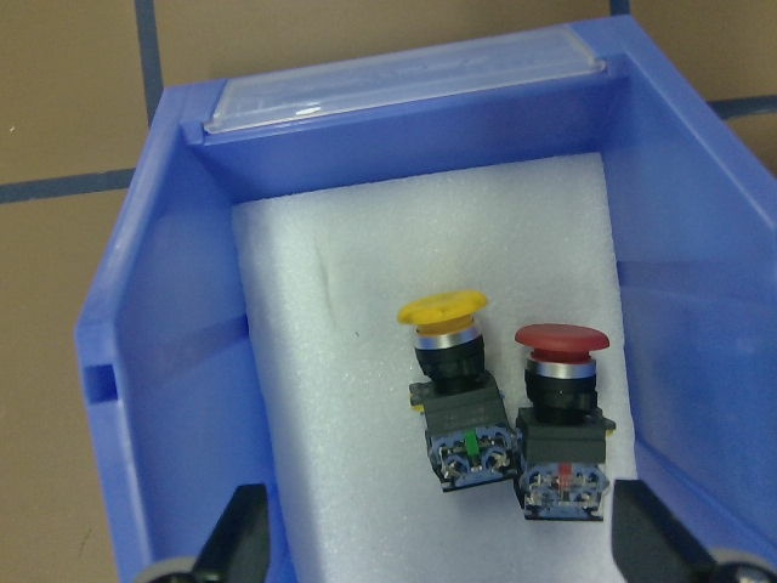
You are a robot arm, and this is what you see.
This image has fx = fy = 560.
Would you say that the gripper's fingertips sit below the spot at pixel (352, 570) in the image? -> No.
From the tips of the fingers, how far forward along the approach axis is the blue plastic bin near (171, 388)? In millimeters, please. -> ~35mm.
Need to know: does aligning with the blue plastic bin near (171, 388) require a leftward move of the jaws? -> Yes.
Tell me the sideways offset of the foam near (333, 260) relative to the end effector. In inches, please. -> Left by 1.6in.
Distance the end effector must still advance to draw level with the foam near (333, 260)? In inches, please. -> ~4.5in.
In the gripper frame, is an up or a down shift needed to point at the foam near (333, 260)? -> Up.
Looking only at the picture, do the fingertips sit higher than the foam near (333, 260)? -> No.
